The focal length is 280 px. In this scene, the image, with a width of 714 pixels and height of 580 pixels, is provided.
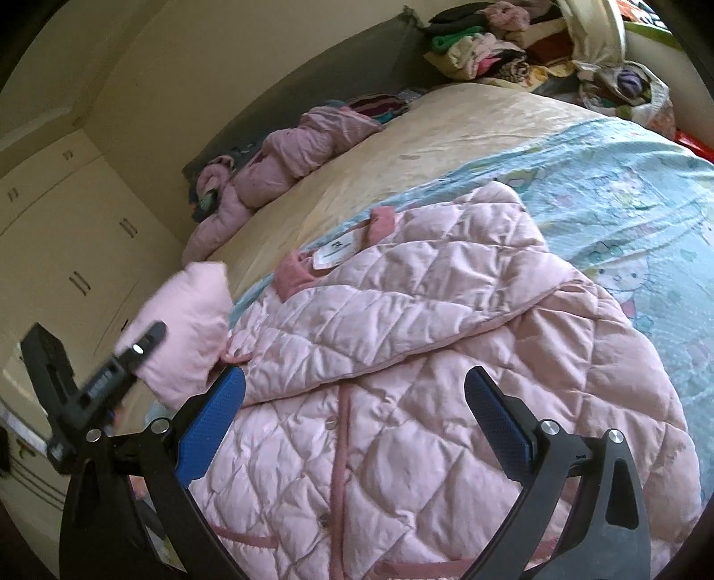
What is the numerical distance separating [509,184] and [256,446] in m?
0.499

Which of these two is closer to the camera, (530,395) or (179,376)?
(530,395)

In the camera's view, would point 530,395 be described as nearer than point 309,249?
Yes

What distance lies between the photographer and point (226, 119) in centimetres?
168.2

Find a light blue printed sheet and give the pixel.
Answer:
[625,188]

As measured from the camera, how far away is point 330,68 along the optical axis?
1.358m

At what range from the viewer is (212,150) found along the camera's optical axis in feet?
5.712

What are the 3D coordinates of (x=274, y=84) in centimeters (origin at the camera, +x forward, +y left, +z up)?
(153.1, 60.0, 155.1)

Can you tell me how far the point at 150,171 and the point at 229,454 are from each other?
2786 mm

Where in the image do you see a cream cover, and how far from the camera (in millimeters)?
[446,143], 608 millimeters

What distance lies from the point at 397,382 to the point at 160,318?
0.237 meters

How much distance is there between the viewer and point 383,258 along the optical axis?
1.047 ft

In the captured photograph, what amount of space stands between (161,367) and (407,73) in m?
1.926

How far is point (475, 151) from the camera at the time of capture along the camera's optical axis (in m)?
0.496

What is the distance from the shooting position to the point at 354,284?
0.321m

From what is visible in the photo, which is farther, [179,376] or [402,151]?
[402,151]

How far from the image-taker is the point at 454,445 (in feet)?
0.530

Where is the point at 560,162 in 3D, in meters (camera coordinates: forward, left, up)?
(0.300, -0.320, 0.203)

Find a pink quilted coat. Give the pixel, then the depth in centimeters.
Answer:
(429, 366), 22.5 centimeters

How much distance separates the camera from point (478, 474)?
0.442 ft

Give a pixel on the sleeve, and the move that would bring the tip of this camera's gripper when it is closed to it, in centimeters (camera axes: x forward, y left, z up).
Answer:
[188, 330], offset (10.6, 16.8, -0.1)
